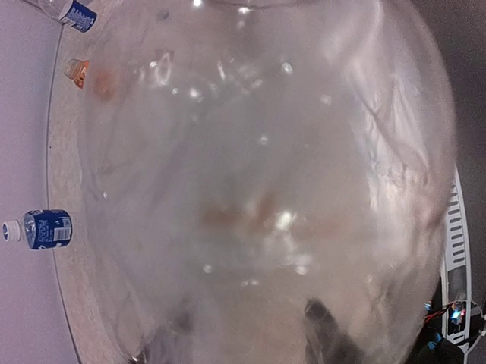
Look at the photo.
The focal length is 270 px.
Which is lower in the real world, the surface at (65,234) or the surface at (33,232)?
It's the surface at (65,234).
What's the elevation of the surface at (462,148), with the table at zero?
It's 0.0 cm up.
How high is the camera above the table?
It's 35.0 cm up.
